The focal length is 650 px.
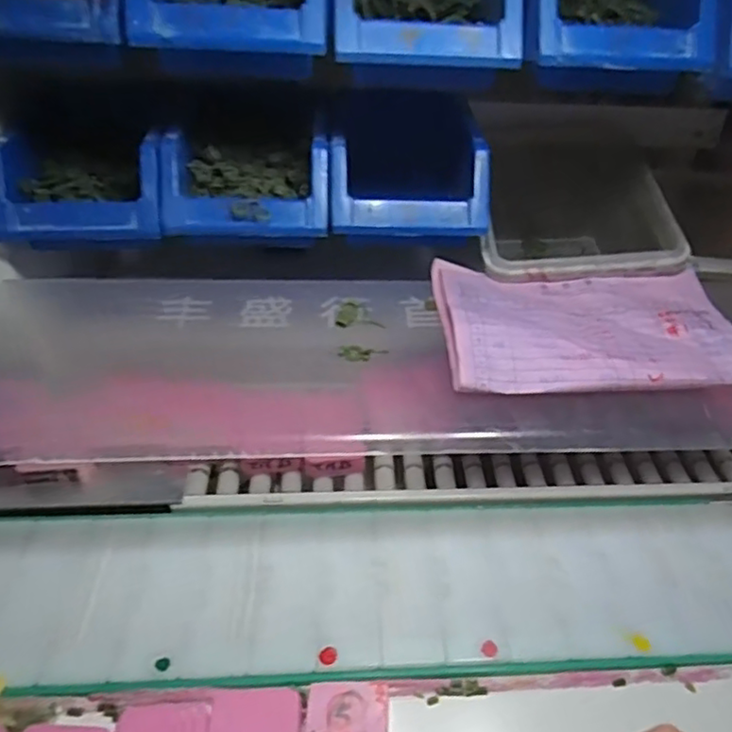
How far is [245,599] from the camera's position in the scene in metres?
0.405

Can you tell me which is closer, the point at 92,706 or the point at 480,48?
the point at 92,706

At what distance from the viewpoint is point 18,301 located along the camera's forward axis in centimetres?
53.4

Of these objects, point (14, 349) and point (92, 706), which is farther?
point (14, 349)

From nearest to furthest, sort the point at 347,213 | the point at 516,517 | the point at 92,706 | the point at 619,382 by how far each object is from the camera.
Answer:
the point at 92,706, the point at 619,382, the point at 516,517, the point at 347,213

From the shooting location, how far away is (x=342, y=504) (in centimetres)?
46.7

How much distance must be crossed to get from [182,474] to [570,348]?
0.968ft

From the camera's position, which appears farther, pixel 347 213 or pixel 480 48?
pixel 347 213

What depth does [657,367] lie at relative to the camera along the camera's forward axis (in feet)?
1.381

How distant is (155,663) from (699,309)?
0.437 meters

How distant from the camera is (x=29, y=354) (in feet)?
1.816

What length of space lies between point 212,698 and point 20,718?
0.105 metres

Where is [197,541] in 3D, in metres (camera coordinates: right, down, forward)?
(-0.110, 0.116, 0.435)

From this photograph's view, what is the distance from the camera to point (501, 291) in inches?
19.36

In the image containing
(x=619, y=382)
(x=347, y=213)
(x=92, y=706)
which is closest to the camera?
(x=92, y=706)

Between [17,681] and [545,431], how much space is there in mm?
333

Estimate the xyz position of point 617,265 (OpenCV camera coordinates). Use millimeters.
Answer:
(196, -78, 498)

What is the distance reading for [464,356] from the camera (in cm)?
41.8

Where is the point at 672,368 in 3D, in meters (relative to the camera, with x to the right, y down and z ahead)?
(0.205, 0.002, 0.421)

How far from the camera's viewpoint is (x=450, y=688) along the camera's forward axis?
370mm

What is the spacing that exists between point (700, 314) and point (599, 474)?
14.3 cm

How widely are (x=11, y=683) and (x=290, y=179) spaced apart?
1.301 ft

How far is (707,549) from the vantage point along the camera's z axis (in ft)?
1.434
